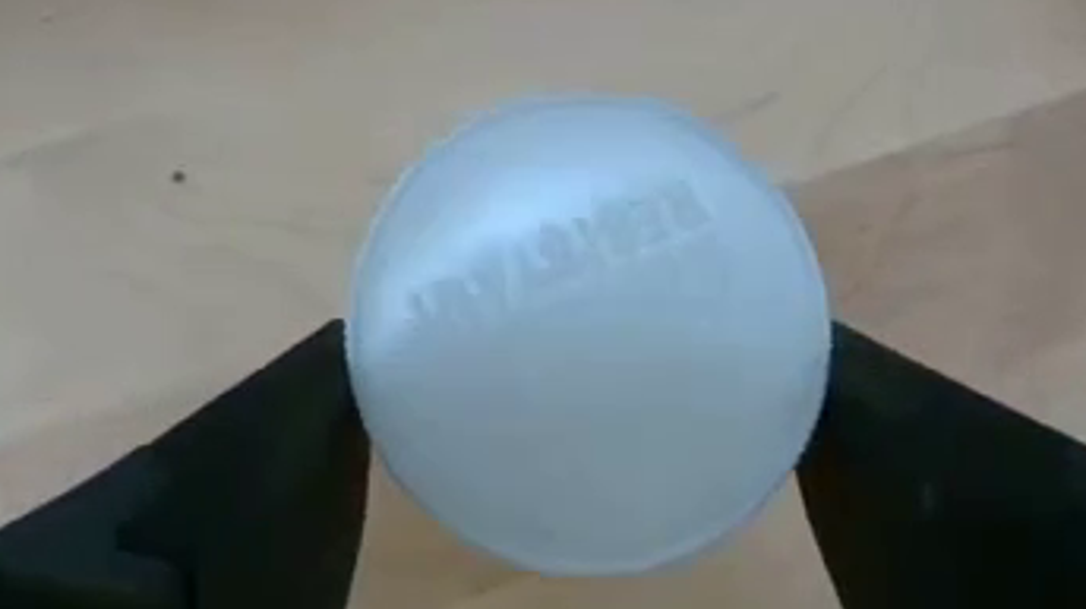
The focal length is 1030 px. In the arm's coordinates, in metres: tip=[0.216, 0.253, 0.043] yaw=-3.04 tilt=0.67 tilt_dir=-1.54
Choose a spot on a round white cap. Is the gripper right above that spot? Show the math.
Round white cap: pixel (585, 323)
Spot straight below the gripper: (592, 368)
Gap right in the picture ≈ -0.004 m
Gap up in the picture ≈ 0.001 m
Picture right, in the arm's axes = (cos(yaw), sin(yaw)) = (cos(-3.04), sin(-3.04)) = (-0.995, -0.101)
Picture up, in the arm's axes = (-sin(yaw), cos(yaw)) = (0.101, -0.995)
Move = gap right × picture right + gap up × picture up = -0.004 × (-0.995, -0.101) + 0.001 × (0.101, -0.995) = (0.004, -0.001) m
New position = tip + move = (0.216, 0.253) + (0.004, -0.001) = (0.220, 0.252) m
Length of the move = √(0.004² + (-0.001)²) = 0.004 m
Lined up (within 0.02 m)? 0.004 < 0.02, so yes
